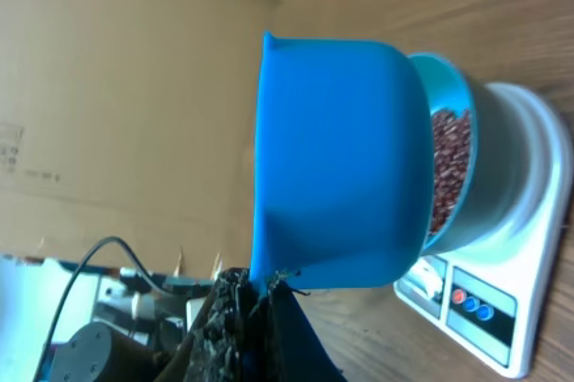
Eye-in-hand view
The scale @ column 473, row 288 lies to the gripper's right.
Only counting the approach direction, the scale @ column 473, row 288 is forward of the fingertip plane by 196 mm.
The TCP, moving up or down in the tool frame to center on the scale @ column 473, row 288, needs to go 181 mm down.
